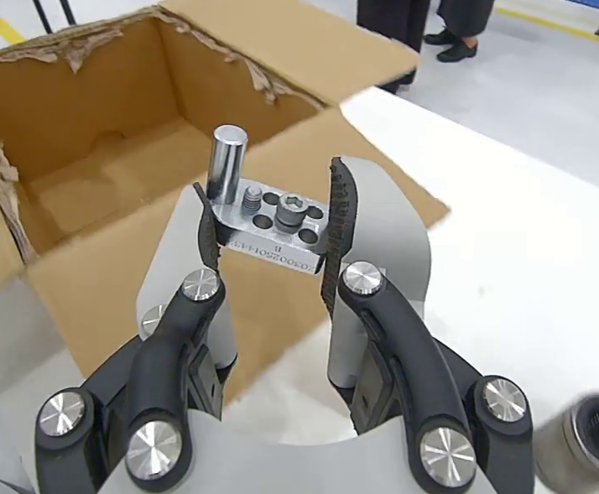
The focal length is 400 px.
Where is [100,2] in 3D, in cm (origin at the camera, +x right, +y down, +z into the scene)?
(-132.8, -158.0, 242.8)

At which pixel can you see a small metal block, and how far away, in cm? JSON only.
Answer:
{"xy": [274, 247], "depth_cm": 11.9}

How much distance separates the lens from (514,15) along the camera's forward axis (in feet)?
7.42

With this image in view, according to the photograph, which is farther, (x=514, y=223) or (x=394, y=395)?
(x=514, y=223)

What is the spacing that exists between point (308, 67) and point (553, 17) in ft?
9.23

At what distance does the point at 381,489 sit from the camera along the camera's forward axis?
62mm

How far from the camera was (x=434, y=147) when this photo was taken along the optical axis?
50.6 centimetres

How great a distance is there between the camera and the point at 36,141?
450 mm

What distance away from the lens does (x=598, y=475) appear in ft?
0.78

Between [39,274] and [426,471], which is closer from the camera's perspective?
[426,471]

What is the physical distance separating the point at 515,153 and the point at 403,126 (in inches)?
5.95

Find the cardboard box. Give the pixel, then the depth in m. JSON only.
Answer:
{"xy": [79, 144], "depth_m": 0.486}

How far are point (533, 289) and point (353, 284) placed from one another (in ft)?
1.18

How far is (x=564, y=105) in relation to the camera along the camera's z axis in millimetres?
1662

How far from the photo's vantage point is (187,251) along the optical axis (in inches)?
3.88

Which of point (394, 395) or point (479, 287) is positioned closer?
point (394, 395)

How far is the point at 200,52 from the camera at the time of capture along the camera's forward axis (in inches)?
16.60

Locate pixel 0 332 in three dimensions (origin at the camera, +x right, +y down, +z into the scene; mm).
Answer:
(-265, 75, 376)

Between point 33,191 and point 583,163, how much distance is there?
1713 millimetres
